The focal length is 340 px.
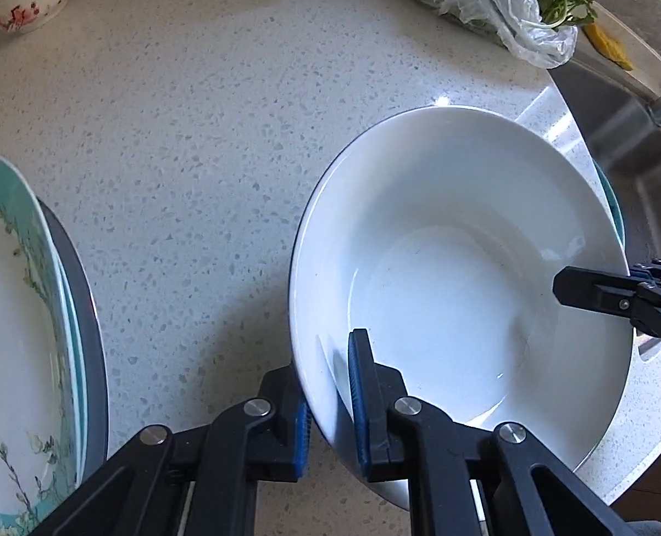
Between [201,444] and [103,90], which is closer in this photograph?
[201,444]

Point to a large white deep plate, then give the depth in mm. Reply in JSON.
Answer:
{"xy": [457, 281], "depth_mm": 149}

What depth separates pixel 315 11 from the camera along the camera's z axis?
0.663 ft

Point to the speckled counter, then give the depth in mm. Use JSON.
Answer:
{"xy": [210, 134], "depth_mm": 163}

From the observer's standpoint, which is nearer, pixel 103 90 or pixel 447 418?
pixel 447 418

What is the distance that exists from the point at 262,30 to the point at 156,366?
21.5 centimetres

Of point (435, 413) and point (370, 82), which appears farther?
point (370, 82)

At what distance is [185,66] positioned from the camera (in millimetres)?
171

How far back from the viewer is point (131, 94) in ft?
0.525

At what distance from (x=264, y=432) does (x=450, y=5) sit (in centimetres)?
30.2

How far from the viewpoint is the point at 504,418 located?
13.3 cm

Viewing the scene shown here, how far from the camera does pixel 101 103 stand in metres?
0.155

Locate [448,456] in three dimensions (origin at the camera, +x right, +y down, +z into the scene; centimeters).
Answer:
(2.4, 3.8, 5.9)

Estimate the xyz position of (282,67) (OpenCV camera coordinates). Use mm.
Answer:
(-30, -123, 182)

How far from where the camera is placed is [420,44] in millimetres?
211

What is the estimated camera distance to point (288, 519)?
0.125 meters

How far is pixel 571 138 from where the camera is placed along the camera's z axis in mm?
223

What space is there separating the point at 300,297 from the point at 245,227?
7.7 cm

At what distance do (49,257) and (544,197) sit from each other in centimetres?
20.9
